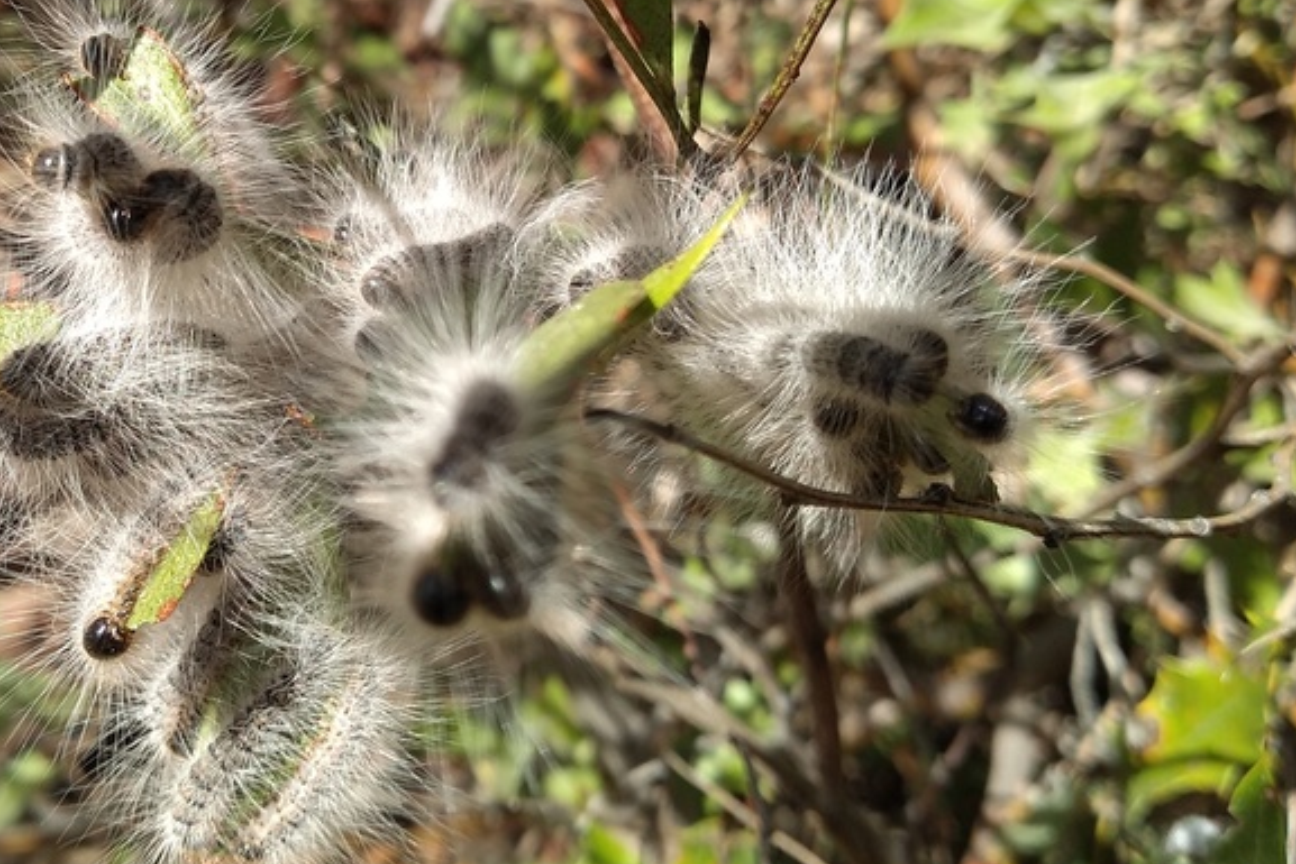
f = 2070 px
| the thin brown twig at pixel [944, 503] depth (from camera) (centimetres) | 14.5 |
